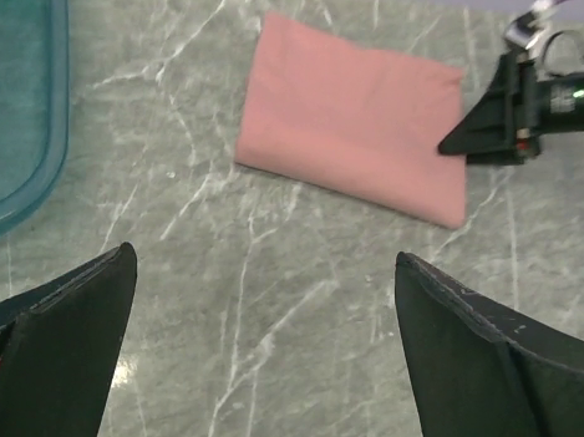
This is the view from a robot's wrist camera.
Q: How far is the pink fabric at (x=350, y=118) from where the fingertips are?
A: Something like 16 inches.
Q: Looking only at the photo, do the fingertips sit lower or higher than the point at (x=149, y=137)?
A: The fingertips are lower in the photo.
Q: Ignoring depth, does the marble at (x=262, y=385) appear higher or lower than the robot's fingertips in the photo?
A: In the photo, the marble at (x=262, y=385) appears lower than the robot's fingertips.
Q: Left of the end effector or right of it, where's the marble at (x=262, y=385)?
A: Left.
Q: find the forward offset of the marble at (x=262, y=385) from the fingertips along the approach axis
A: Approx. 2 inches.
